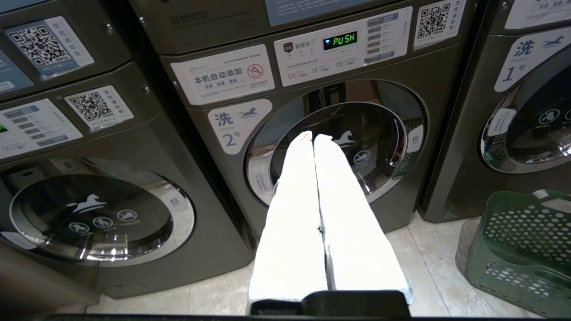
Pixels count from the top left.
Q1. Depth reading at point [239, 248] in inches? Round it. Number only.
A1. 47

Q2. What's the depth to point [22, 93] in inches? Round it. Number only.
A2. 22

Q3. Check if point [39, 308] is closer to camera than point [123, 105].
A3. Nope.

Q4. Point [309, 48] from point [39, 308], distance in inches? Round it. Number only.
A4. 61

